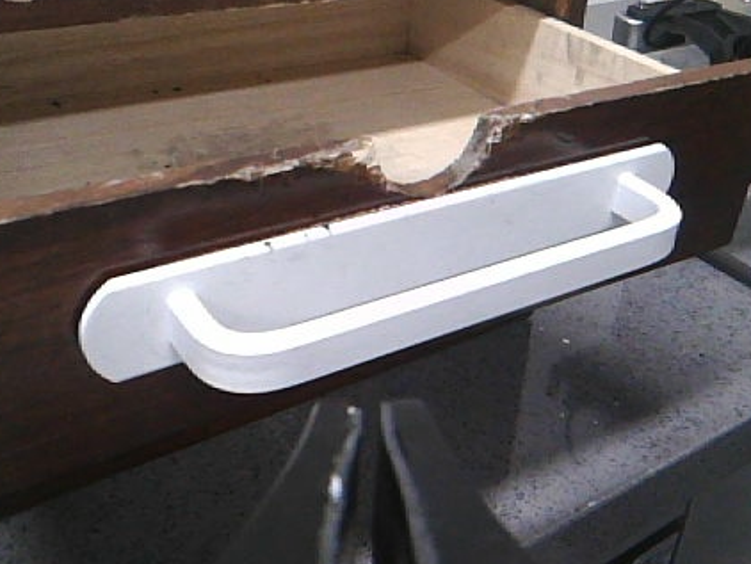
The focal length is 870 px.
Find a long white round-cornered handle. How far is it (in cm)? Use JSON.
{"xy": [274, 314], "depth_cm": 23.5}
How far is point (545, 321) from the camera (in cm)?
50.9
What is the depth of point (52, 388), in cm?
21.5
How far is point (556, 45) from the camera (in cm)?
41.5
